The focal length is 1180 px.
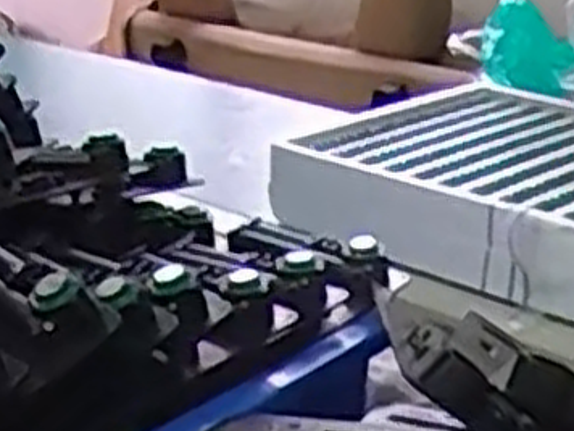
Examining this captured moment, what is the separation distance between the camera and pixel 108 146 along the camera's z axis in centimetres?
63.4

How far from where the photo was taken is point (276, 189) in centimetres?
93.5

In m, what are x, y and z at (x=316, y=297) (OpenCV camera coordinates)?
(0.015, 0.040, 0.579)

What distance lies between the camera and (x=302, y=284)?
57.7 centimetres

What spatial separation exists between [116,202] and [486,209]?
270 millimetres

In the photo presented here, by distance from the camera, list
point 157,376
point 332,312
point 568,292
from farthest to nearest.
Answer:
point 568,292
point 332,312
point 157,376

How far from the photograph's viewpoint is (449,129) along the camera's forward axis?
101.1cm

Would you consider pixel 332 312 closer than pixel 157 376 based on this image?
No

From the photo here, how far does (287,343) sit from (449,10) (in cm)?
240.7

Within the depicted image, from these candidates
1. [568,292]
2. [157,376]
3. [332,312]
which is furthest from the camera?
[568,292]

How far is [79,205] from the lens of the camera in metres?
0.619

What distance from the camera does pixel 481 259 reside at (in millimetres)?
801

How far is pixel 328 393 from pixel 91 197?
6.49 inches

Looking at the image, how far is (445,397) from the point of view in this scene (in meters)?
0.485

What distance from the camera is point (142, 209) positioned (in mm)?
661

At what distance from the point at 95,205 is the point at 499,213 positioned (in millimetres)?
282

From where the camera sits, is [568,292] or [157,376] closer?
[157,376]

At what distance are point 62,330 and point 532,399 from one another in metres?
0.201

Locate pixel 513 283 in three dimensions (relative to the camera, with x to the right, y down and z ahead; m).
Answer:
(0.152, 0.045, 0.791)

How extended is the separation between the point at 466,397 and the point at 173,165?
0.265 meters

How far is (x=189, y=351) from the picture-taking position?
49.5cm

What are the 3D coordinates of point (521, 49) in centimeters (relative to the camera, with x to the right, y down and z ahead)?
(43.9, -31.0, 222.9)
